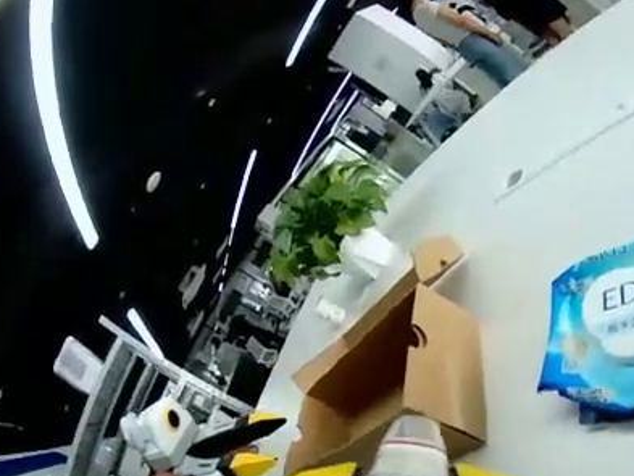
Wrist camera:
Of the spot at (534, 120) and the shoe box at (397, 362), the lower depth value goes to the shoe box at (397, 362).
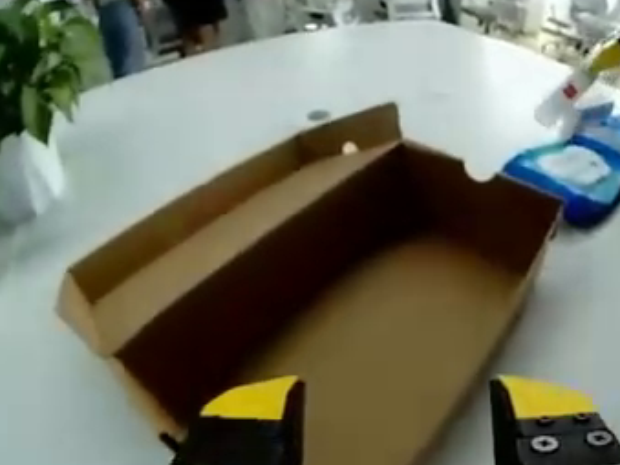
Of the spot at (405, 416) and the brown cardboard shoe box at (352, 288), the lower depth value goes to the spot at (405, 416).
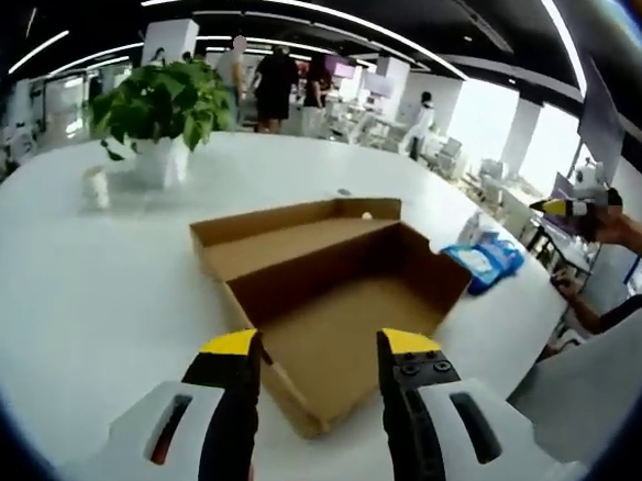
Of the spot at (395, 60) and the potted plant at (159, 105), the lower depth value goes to the potted plant at (159, 105).
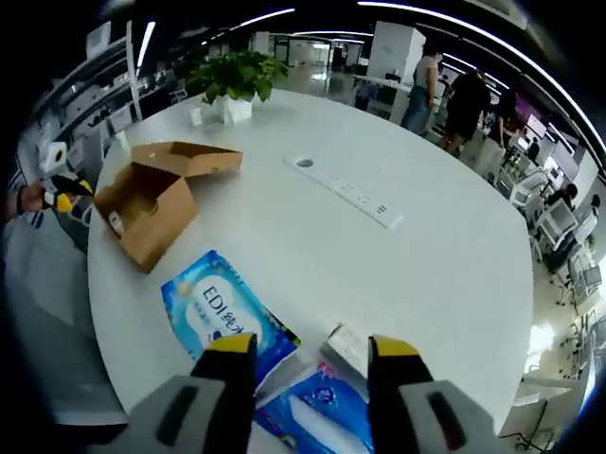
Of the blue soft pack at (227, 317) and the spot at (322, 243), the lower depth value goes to the blue soft pack at (227, 317).
